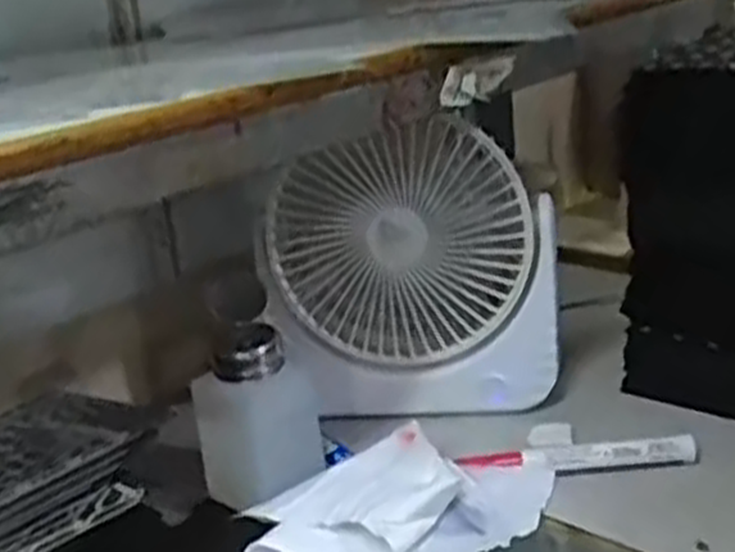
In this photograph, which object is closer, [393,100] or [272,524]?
[393,100]

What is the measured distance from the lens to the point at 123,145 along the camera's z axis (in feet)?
1.185

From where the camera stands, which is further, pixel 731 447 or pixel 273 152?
pixel 731 447

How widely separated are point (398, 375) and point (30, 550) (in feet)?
1.021

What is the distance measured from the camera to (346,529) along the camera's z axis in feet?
1.698

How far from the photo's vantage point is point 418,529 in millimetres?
510

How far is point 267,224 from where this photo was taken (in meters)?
0.631

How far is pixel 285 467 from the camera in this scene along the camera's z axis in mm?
568

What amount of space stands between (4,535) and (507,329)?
1.113ft

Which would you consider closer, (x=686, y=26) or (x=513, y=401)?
(x=513, y=401)

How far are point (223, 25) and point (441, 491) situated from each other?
0.386 meters

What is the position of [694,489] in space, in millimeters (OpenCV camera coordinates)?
(180, 118, 535)

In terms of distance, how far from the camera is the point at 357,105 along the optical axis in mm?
449

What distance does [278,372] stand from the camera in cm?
55.9

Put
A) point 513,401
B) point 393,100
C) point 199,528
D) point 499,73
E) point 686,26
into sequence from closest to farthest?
1. point 393,100
2. point 499,73
3. point 199,528
4. point 513,401
5. point 686,26

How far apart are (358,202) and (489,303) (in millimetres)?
107

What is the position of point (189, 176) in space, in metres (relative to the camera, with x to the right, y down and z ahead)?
(-0.070, -0.039, 0.391)

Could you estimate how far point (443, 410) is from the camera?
655 mm

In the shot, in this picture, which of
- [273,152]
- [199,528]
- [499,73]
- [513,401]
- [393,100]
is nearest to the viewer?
[273,152]

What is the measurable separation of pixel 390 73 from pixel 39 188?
0.576 feet

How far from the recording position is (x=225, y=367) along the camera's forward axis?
1.791 ft

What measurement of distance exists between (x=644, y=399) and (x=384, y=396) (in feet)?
0.577

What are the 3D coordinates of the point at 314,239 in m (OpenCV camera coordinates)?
(-0.034, -0.024, 0.636)
